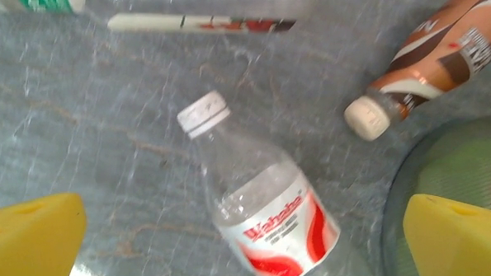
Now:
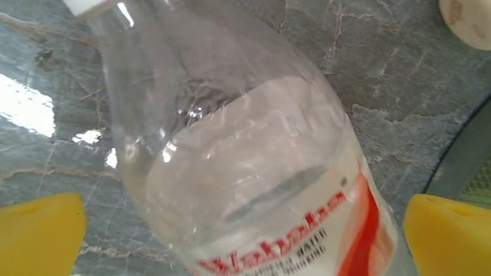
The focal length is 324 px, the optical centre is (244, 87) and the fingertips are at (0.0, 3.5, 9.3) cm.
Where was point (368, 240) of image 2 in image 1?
[320, 225]
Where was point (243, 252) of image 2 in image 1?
[263, 223]
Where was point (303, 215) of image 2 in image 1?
[284, 204]
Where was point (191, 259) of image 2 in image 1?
[241, 231]
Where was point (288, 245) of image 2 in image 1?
[281, 219]
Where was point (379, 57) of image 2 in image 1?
[324, 151]
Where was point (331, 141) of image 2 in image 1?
[291, 174]
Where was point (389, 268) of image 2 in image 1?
[336, 242]
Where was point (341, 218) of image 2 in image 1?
[302, 209]
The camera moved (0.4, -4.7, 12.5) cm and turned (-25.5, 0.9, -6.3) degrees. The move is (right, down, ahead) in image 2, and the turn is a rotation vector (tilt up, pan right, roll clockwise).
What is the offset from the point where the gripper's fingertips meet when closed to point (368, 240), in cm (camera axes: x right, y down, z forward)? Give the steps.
In image 1: (320, 225)
Lens distortion: small
Without the rotation = (320, 225) rotated by (25.5, -0.9, 6.3) degrees = (302, 80)
Disparity in y = 80 − 240 = -160 px
Pixels from centre = 80 − 87 = -7 px
Depth = (focal length × move down − pixels from centre × move ahead) ÷ disparity = (324 × (-4.7) − (-7) × 12.5) ÷ (-160) = (-1522.8 − (-87.5)) ÷ (-160) = -1435.3 ÷ (-160) = 9.0 cm
Right of the camera = (x − centre x) × depth ÷ focal length = (368 − 244) × 9.0 ÷ 324 = 3.4 cm
Down from the camera = (y − centre y) × depth ÷ focal length = (240 − 87) × 9.0 ÷ 324 = 4.2 cm
Offset = (right, down, depth) − fingertips = (3.4, 4.2, 9.0) − (0.0, 3.5, 9.3) = (3.4, 0.7, -0.3) cm
Would closing now pinch that exact spot? maybe
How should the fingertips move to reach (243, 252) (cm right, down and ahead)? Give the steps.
In image 1: (263, 223)
Lens distortion: small
Without the rotation = (263, 223) rotated by (25.5, -0.9, 6.3) degrees = (250, 73)
Disparity in y = 73 − 252 = -179 px
Pixels from centre = 73 − 87 = -14 px
Depth = (focal length × move down − pixels from centre × move ahead) ÷ disparity = (324 × (-4.7) − (-14) × 12.5) ÷ (-179) = (-1522.8 − (-175)) ÷ (-179) = -1347.8 ÷ (-179) = 7.5 cm
Right of the camera = (x − centre x) × depth ÷ focal length = (243 − 244) × 7.5 ÷ 324 = 0.0 cm
Down from the camera = (y − centre y) × depth ÷ focal length = (252 − 87) × 7.5 ÷ 324 = 3.8 cm
Offset = (right, down, depth) − fingertips = (0.0, 3.8, 7.5) − (0.0, 3.5, 9.3) = (0.0, 0.3, -1.8) cm
Would closing now pinch that exact spot? yes
